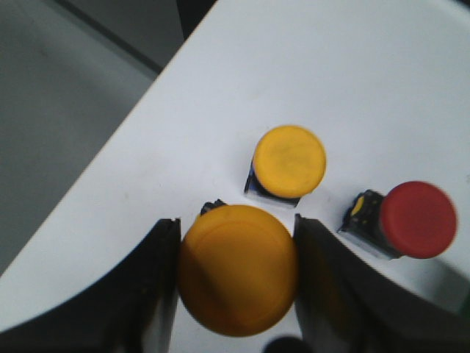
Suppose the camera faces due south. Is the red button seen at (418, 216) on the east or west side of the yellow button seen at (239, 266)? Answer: west
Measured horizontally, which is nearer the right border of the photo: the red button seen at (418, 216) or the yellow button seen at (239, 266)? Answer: the red button
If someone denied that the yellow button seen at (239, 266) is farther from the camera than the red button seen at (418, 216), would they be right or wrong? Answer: right
